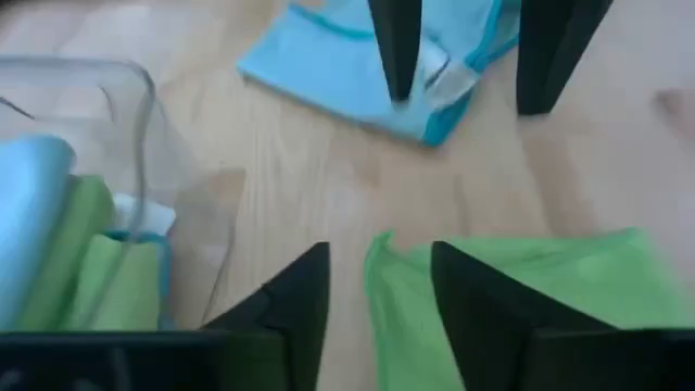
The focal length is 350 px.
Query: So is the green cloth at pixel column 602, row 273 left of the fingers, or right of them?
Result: Right
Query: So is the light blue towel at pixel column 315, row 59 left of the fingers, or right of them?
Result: Left
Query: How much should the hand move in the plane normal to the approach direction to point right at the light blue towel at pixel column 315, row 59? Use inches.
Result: Left by 1.5 inches, then up by 2.6 inches
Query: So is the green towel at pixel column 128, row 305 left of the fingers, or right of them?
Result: Left
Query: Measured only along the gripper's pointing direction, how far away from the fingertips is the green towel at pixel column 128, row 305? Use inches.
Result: ~1.4 inches
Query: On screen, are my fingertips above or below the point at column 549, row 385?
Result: Above
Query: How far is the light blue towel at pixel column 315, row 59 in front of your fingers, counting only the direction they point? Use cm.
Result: ~21.0 centimeters
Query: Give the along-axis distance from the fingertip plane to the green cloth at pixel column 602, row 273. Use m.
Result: ~0.061 meters
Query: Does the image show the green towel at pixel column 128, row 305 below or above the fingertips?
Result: Below
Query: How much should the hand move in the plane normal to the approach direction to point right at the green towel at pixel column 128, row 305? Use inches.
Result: Left by 4.3 inches, then down by 1.7 inches
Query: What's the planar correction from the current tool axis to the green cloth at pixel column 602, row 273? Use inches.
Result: Right by 4.8 inches, then down by 1.7 inches
